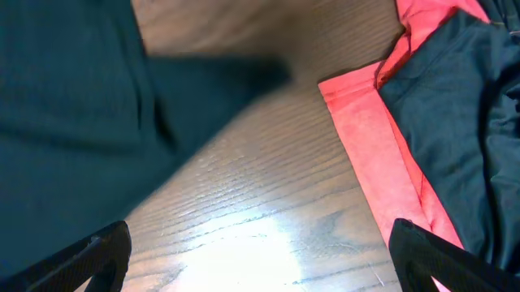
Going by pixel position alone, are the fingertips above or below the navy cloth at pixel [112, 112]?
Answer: below
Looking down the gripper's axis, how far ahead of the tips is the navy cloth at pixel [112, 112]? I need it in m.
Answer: 0.169
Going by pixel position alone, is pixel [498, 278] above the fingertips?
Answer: no
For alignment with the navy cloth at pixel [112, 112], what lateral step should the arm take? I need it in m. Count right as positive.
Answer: -0.141
